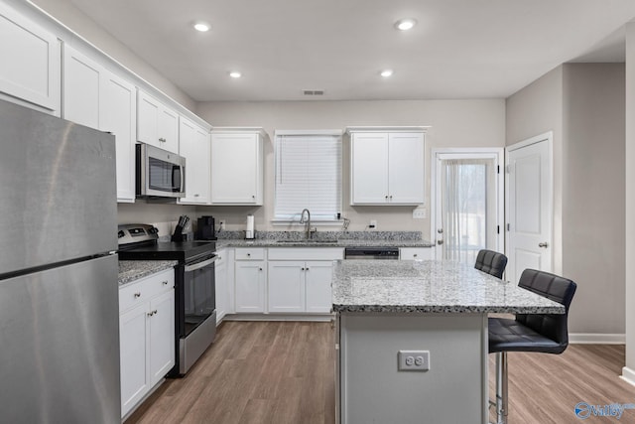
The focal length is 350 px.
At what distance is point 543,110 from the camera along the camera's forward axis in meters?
3.61

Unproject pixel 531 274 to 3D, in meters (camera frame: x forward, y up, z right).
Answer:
(1.92, -0.35, 1.19)

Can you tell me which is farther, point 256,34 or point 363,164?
point 363,164

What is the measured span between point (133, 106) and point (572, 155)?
3882 millimetres

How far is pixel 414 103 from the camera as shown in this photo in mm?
4438

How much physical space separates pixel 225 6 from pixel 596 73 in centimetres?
343

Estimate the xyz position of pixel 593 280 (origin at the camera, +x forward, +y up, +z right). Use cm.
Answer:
(330, -66, 264)

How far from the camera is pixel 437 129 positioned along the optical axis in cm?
443

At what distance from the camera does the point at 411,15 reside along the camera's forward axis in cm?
248

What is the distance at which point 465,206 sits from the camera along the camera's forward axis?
4.42 meters

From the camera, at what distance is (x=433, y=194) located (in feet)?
14.6

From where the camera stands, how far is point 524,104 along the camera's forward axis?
3.96 meters

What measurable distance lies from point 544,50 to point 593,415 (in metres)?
2.85

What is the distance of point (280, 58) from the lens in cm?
320

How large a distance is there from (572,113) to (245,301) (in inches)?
151

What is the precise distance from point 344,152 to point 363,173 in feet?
1.47

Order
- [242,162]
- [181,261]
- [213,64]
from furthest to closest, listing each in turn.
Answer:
[242,162], [213,64], [181,261]

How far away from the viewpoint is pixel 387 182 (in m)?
4.18

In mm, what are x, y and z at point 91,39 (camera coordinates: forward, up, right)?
(2539, 1269, -1660)

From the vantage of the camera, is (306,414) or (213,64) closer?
(306,414)

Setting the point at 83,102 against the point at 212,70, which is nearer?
the point at 83,102

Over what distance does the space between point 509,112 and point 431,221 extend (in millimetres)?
1655

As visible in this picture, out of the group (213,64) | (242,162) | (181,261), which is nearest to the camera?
(181,261)
